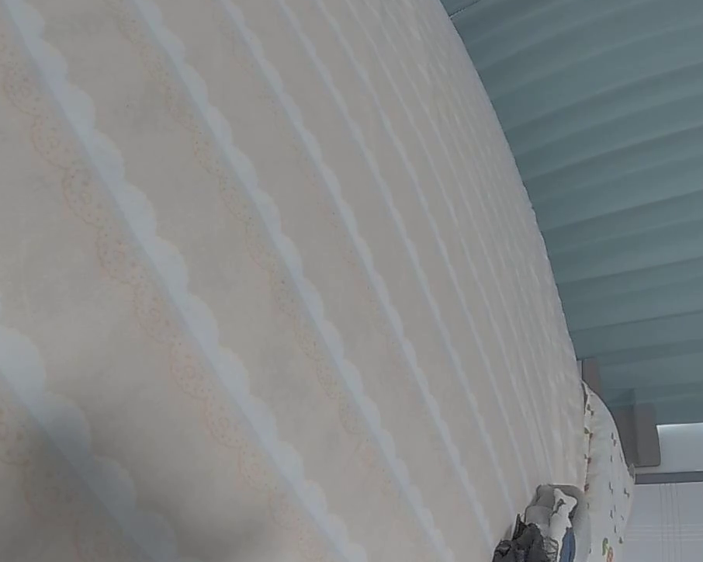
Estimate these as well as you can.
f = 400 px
Quick one: depth of point (448, 44)?
[A] 17.9 inches
[B] 34.2 inches
[C] 65.1 inches
Answer: [B] 34.2 inches
Which has more distance from the camera: point (401, 552) or point (242, 518)?
[A] point (242, 518)
[B] point (401, 552)
Answer: [B] point (401, 552)
whats closer to the camera point (79, 227) or point (351, 398)
[A] point (79, 227)
[B] point (351, 398)
Answer: [A] point (79, 227)
Please tell me the depth of point (340, 325) as seen from the camera.
[A] 7.1 inches
[B] 10.1 inches
Answer: [B] 10.1 inches
How far apart, point to point, are point (242, 518) and point (401, 552)?
[A] 6.0 inches
[B] 12.3 inches
Answer: [A] 6.0 inches
dist point (448, 44) to point (309, 144)?
[A] 16.8 inches
[B] 29.9 inches
Answer: [B] 29.9 inches
